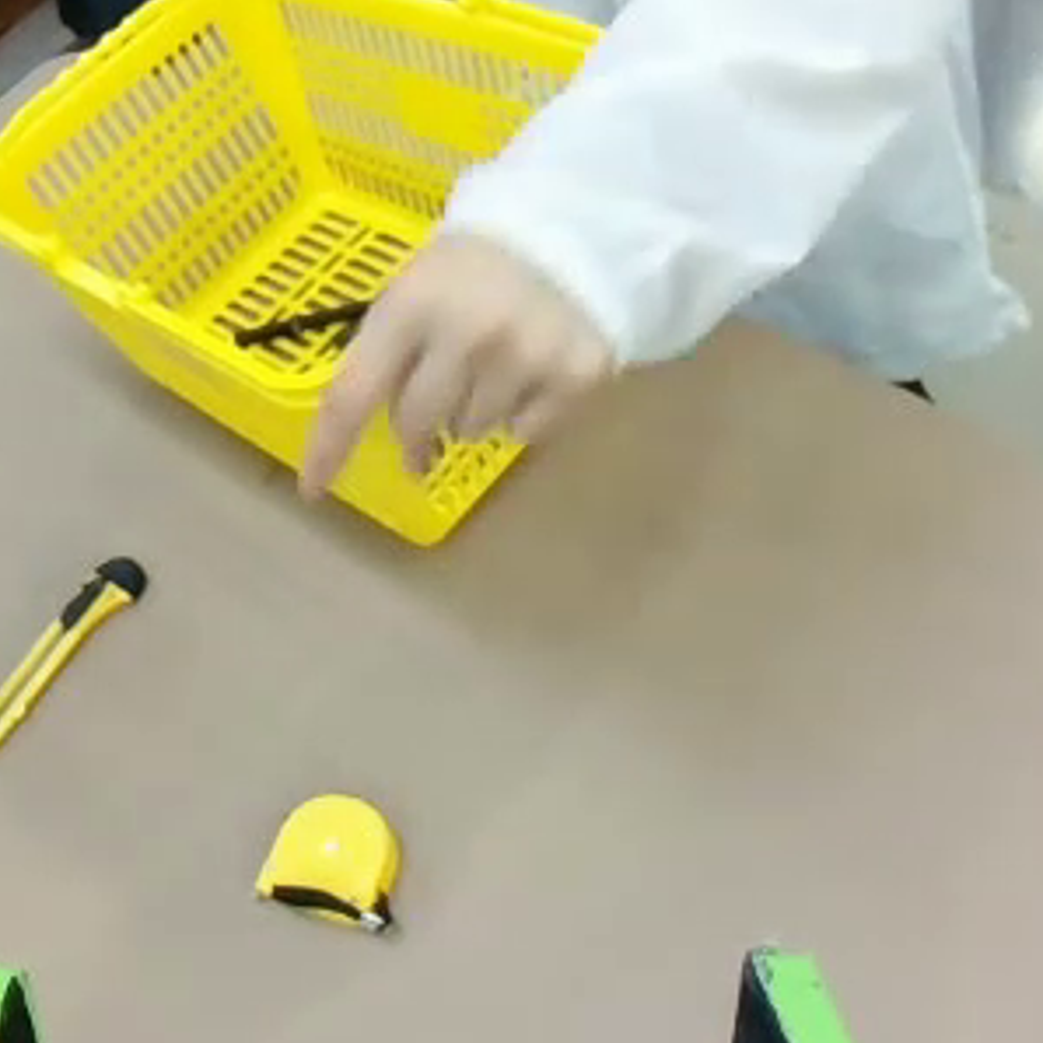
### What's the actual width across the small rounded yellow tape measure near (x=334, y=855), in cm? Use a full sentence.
The width across the small rounded yellow tape measure near (x=334, y=855) works out to 6.1 centimeters.

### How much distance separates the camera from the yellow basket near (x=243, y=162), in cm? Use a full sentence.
The depth of the yellow basket near (x=243, y=162) is 81.6 centimeters.

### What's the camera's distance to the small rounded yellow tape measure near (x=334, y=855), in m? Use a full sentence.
Seen from the camera, the small rounded yellow tape measure near (x=334, y=855) lies at a depth of 0.587 meters.

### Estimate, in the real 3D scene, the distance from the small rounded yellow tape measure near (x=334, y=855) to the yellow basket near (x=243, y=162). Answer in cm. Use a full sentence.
The estimated distance from the yellow basket near (x=243, y=162) to the small rounded yellow tape measure near (x=334, y=855) is 47.5 centimeters.

